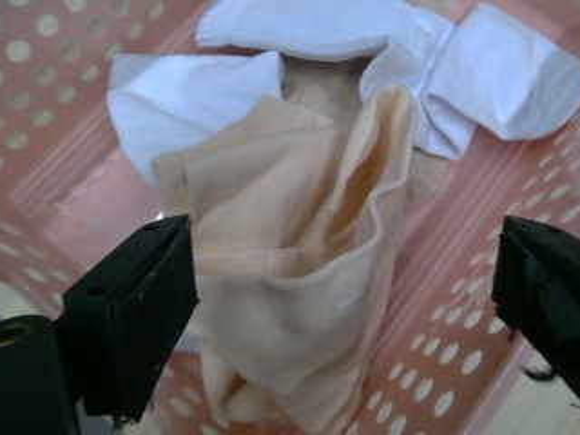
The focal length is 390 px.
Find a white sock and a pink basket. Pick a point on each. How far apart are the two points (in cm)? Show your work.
White sock: at (508, 77), depth ≈ 20.5 cm
Pink basket: at (40, 196), depth ≈ 19.2 cm
Difference across the image ≈ 24.4 cm
Depth difference = 20.5 - 19.2 = 1.3 cm
Straight-line distance = √(difference across the image² + depth difference²) = √(24.4² + 1.3²) = 24.4 cm
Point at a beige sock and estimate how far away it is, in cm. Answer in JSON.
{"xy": [289, 187], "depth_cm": 15.0}
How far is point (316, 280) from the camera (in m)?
0.112
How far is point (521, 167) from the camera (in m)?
0.201
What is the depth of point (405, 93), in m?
0.150
